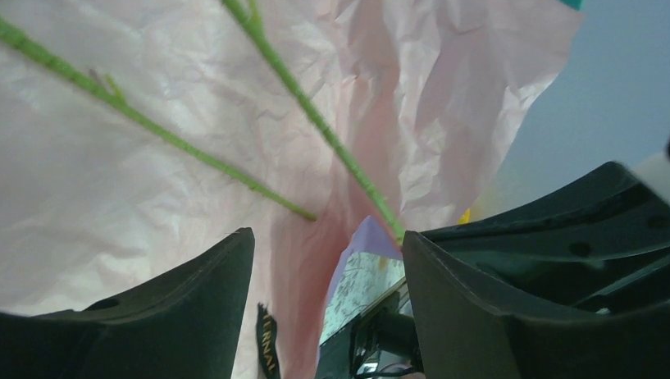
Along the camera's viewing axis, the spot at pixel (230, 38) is 22.4 centimetres out.
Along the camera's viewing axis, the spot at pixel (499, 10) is 33.8 centimetres out.
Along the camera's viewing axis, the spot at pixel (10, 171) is 13.5 centimetres out.
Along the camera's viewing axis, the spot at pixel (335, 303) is 43.0 centimetres out.
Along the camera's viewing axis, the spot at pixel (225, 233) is 25.1 centimetres out.
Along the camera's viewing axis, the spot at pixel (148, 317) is 6.3 centimetres out.
